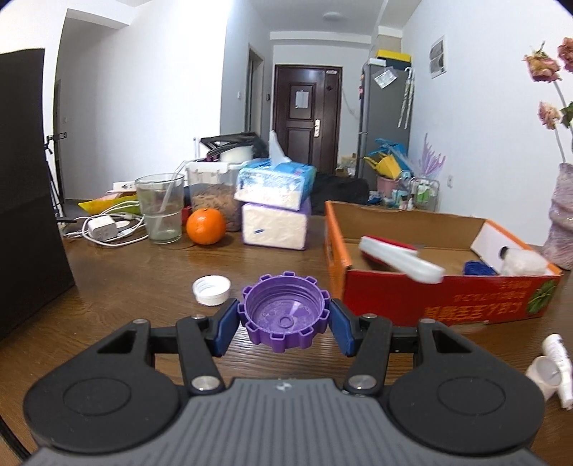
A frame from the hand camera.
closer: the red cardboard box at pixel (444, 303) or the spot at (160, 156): The red cardboard box at pixel (444, 303).
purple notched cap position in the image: (285, 310)
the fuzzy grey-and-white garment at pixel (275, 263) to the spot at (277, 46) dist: Not in view.
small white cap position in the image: (211, 289)
